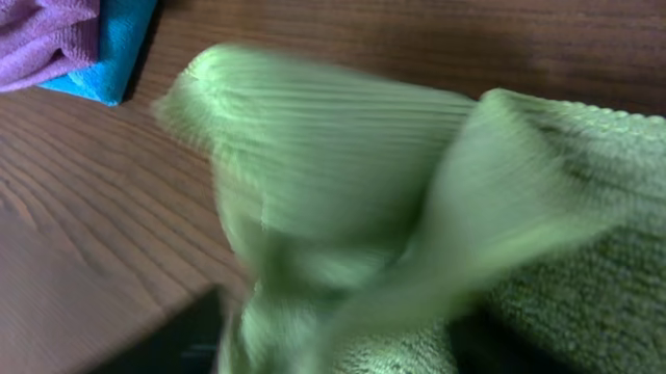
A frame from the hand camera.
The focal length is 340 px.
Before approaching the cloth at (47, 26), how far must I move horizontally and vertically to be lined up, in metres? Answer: Left by 0.15 metres, up by 0.07 metres.
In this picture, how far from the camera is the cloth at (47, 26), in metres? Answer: About 0.18 metres.
